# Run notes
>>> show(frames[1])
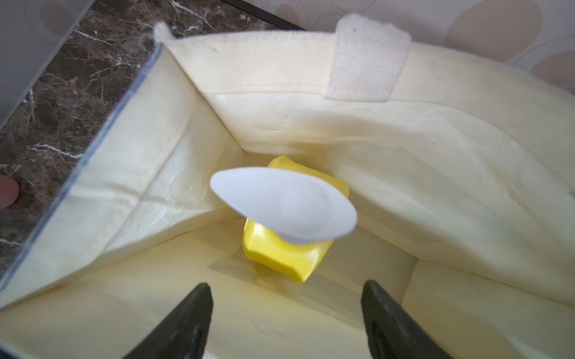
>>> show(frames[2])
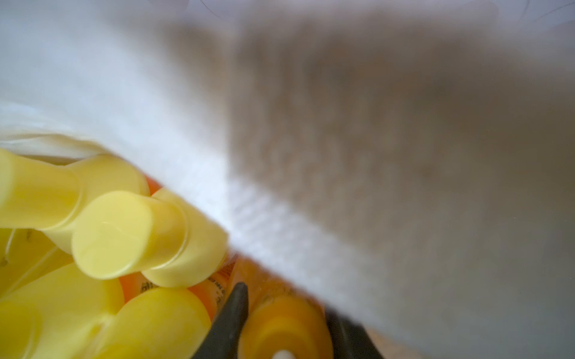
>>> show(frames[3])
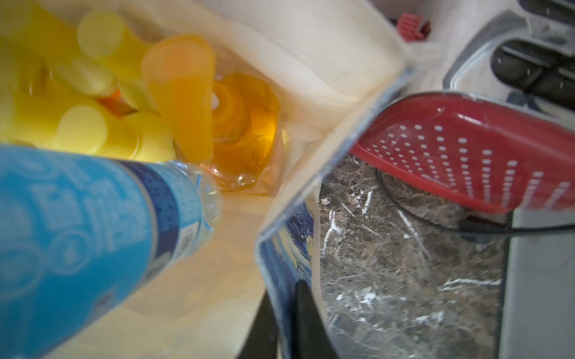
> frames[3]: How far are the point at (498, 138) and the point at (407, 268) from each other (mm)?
That's roughly 237 millimetres.
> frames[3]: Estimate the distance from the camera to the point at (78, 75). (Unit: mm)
Depth: 149 millimetres.
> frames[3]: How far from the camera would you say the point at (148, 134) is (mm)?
Close to 139 millimetres.
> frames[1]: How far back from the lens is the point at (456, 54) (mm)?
It's roughly 89 millimetres from the lens.
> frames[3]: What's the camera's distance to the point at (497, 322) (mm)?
Looks like 325 millimetres.
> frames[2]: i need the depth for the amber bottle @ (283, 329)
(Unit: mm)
About 64 millimetres.
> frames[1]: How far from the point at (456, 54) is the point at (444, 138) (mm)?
approx 53 millimetres
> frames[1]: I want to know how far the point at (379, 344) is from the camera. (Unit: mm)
It's 81 millimetres away.
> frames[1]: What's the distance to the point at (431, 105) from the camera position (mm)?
It's roughly 112 millimetres from the lens.
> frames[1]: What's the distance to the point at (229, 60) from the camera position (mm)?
Close to 110 millimetres.
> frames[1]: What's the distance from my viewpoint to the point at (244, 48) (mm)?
It's about 105 millimetres away.
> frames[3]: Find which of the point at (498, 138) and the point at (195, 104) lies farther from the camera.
That's the point at (498, 138).
